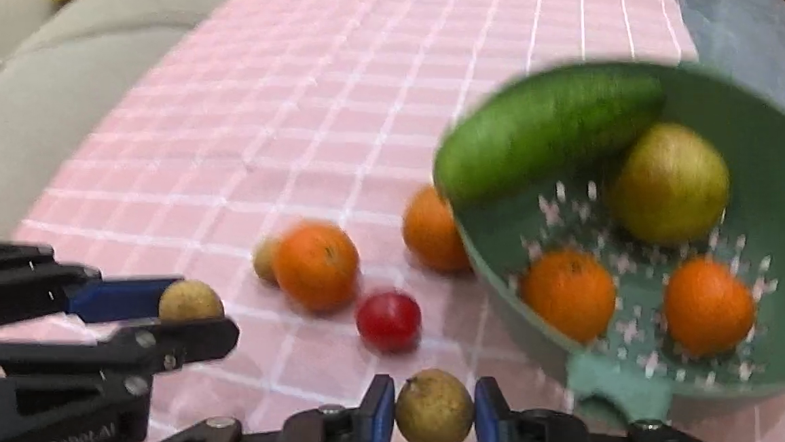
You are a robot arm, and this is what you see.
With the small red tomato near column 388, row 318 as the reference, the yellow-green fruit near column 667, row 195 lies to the right in the picture.
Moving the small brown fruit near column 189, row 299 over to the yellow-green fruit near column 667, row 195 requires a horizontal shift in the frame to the right.
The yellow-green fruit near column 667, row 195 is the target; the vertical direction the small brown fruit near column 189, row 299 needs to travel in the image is up.
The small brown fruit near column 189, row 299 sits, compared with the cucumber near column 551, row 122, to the left in the photo.
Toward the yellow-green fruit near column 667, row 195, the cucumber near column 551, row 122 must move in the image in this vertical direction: down.
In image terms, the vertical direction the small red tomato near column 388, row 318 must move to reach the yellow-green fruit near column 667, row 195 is up.
